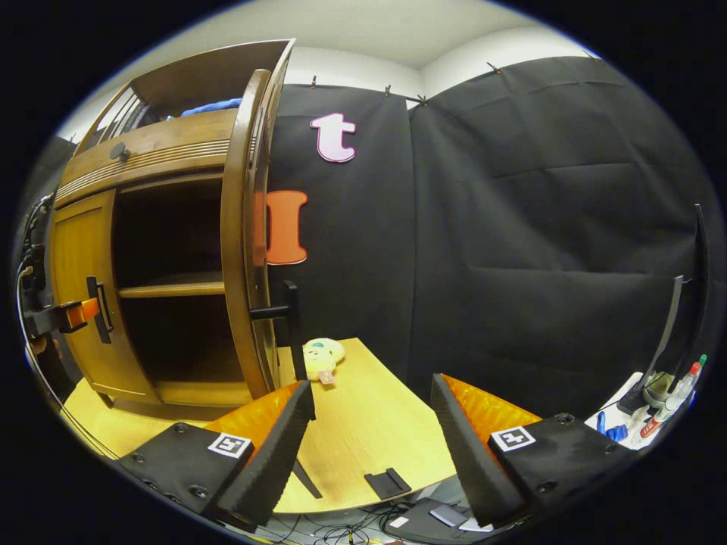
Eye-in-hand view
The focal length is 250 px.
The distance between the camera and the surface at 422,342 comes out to 1.11 meters.
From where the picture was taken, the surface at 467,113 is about 0.79 meters away.
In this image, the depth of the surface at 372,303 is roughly 1.13 meters.
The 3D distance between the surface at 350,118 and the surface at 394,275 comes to 0.93 meters.
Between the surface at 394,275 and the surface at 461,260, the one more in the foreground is the surface at 461,260.
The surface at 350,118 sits 0.97 meters from the camera.
